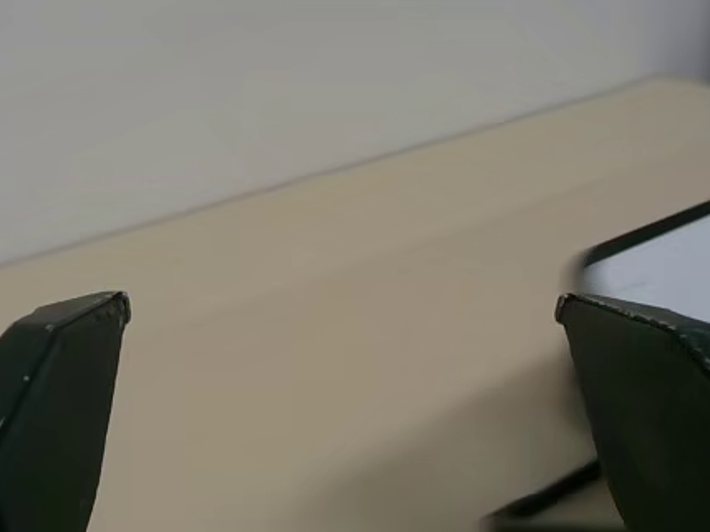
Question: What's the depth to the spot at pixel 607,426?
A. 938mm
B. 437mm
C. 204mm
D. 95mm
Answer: D.

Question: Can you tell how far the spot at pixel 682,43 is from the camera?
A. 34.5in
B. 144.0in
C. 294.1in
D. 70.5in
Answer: A.

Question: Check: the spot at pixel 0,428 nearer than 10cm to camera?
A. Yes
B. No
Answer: A.

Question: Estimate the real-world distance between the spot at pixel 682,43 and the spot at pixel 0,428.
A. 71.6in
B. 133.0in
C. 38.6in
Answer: C.

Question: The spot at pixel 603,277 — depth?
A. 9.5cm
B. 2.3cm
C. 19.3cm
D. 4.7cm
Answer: C.

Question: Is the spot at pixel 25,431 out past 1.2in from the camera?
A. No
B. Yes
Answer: B.

